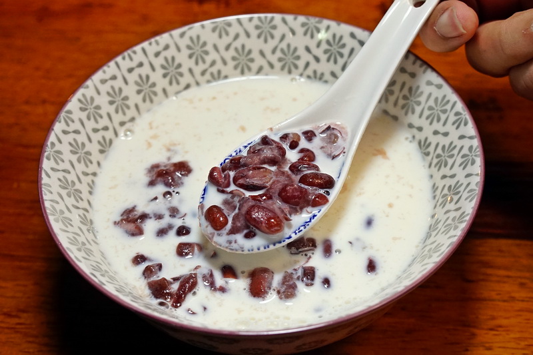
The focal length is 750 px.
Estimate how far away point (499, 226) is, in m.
0.277
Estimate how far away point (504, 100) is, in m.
0.314
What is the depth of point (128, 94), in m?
0.308
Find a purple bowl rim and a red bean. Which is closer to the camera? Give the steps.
Purple bowl rim: pixel (290, 329), depth: about 21.5 cm
Red bean: pixel (253, 178), depth: about 25.1 cm
Compare the depths: 21.5 < 25.1
Answer: purple bowl rim
